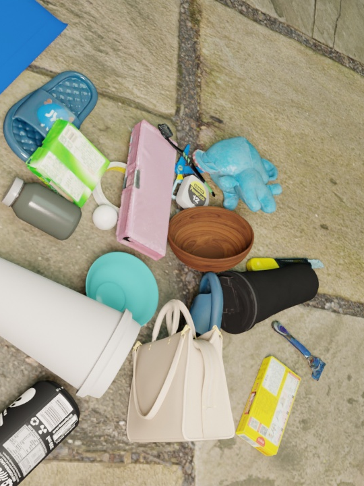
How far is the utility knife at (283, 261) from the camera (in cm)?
120.0
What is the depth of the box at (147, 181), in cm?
103.1
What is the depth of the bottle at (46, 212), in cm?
91.6
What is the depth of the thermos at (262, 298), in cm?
109.6
